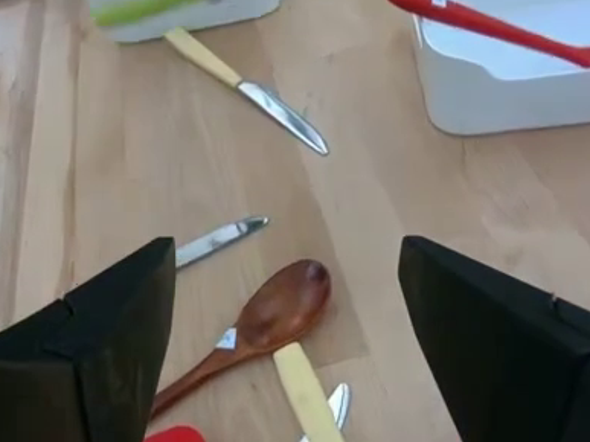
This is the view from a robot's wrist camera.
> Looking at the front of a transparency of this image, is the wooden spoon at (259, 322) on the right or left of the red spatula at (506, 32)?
left
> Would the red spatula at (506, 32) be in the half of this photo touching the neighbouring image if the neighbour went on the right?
yes
